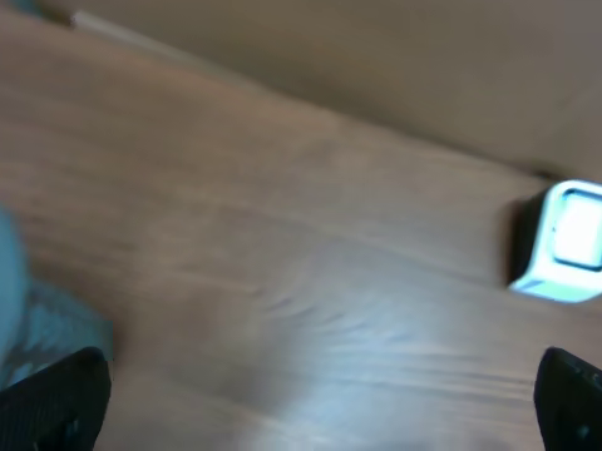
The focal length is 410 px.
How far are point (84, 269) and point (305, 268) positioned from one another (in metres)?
0.248

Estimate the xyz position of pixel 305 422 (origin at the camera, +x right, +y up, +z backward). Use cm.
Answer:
(0.5, -20.8, -42.5)

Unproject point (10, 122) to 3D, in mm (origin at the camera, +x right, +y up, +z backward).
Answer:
(-360, 128, -514)

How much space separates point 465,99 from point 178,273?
391 millimetres

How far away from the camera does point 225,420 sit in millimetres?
422

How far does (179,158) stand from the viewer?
51.2 centimetres

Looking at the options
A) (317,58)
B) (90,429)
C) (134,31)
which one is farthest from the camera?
(134,31)

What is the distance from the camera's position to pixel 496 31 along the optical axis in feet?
1.259

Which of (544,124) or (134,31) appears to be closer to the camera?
(544,124)

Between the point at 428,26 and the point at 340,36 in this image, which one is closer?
the point at 428,26

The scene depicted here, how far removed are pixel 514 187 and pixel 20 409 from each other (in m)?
0.573

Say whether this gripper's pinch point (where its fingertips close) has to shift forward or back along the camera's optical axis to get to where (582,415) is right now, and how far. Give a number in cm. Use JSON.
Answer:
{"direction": "back", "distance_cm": 2.2}

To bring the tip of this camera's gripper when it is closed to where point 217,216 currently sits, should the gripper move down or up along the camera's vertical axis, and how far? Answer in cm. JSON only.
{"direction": "up", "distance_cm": 4.5}

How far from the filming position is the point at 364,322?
1.516 feet

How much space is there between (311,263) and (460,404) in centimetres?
22.7

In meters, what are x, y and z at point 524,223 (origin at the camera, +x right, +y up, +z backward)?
(0.275, 0.002, -0.488)

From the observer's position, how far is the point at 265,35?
1.658 ft

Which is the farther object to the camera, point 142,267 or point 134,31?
point 134,31

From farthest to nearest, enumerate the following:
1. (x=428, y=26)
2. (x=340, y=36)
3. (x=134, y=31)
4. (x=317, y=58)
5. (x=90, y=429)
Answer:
(x=134, y=31) → (x=317, y=58) → (x=340, y=36) → (x=428, y=26) → (x=90, y=429)

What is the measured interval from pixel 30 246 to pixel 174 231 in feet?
0.521

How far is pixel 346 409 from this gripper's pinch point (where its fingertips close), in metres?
0.377

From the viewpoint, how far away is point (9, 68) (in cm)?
53.7

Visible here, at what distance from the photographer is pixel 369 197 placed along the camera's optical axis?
51.2cm

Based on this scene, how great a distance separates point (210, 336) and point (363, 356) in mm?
170

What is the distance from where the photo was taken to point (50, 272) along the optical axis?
0.459m

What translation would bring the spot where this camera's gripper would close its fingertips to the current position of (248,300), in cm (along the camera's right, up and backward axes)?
(-6.1, -5.0, -36.8)

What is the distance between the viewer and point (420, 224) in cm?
50.5
